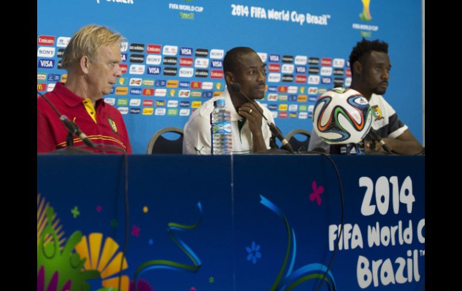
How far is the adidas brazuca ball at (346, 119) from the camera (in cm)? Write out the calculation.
Edge pixels: (312, 116), (373, 116)
Real size across the line of sight ≈ 24.4 cm
Apparent size = 373 - 312 = 61 px
Focal length ≈ 1270 px
Depth = focal length · real size / apparent size = 1270 · 24.4 / 61 = 508.0 cm
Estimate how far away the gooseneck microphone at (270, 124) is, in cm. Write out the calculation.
Edge pixels: (234, 83), (292, 153)
Real size across the line of sight ≈ 33.8 cm
Apparent size = √((292 - 234)² + (153 - 83)²) = 91 px
Depth = focal length · real size / apparent size = 1270 · 33.8 / 91 = 471.7 cm
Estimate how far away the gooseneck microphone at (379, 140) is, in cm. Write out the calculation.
Edge pixels: (370, 127), (390, 154)
Real size across the line of sight ≈ 14.3 cm
Apparent size = √((390 - 370)² + (154 - 127)²) = 34 px
Depth = focal length · real size / apparent size = 1270 · 14.3 / 34 = 534.1 cm
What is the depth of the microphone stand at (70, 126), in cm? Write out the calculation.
Edge pixels: (37, 93), (93, 152)
Real size across the line of sight ≈ 22.5 cm
Apparent size = √((93 - 37)² + (152 - 93)²) = 81 px
Depth = focal length · real size / apparent size = 1270 · 22.5 / 81 = 352.8 cm
